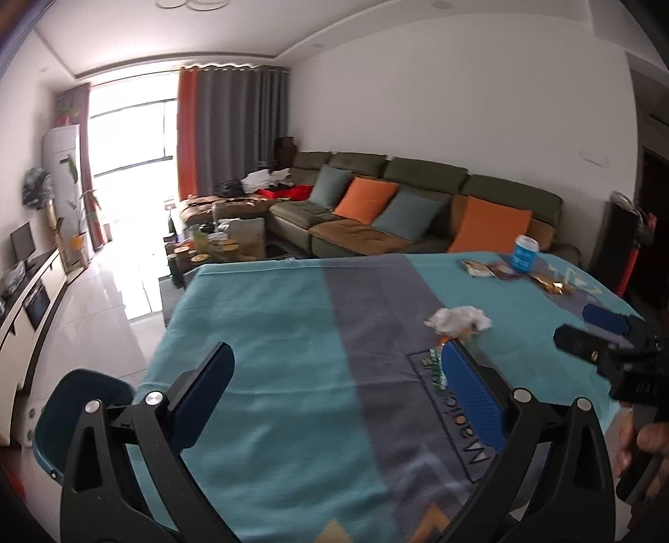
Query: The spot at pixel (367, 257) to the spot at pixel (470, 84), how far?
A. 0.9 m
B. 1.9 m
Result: B
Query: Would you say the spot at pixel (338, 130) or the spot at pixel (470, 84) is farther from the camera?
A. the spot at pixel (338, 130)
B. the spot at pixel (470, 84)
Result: A
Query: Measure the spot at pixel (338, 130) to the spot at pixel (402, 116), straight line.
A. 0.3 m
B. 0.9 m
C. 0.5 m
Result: B
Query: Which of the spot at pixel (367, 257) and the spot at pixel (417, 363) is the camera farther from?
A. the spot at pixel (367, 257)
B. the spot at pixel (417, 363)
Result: A
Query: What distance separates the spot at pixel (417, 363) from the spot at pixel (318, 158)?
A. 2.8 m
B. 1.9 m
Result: A
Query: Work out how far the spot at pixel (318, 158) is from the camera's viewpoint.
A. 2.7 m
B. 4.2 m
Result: A
